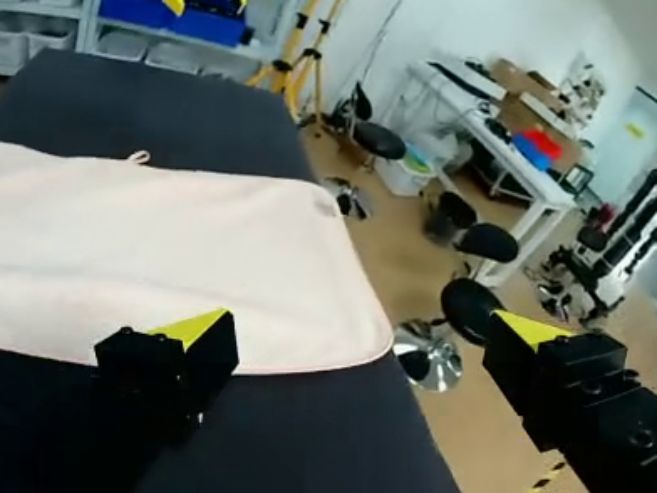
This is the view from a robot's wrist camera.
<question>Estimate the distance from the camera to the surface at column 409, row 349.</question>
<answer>Its depth is about 146.6 centimeters.</answer>
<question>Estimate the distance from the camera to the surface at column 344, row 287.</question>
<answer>Its depth is about 49.1 centimeters.</answer>
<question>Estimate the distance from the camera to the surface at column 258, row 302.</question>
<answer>Its depth is about 41.8 centimeters.</answer>
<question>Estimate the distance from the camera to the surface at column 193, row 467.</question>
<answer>Its depth is about 25.7 centimeters.</answer>
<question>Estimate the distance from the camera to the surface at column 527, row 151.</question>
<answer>Its depth is about 174.9 centimeters.</answer>
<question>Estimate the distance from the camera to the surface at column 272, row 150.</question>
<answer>Its depth is about 67.2 centimeters.</answer>
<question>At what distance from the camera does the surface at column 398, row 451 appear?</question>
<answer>Roughly 34.2 centimeters from the viewpoint.</answer>
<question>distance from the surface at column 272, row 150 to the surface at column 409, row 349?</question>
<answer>About 111.7 centimeters.</answer>
